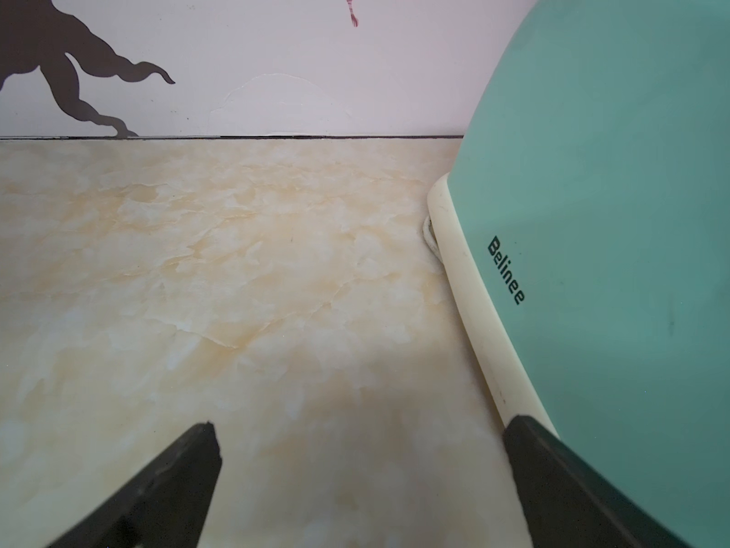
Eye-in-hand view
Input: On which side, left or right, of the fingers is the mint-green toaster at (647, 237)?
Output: right
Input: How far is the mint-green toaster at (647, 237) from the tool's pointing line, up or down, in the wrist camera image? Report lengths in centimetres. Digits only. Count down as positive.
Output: -4.4
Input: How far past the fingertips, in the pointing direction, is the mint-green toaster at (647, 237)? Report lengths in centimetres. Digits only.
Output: 4.6
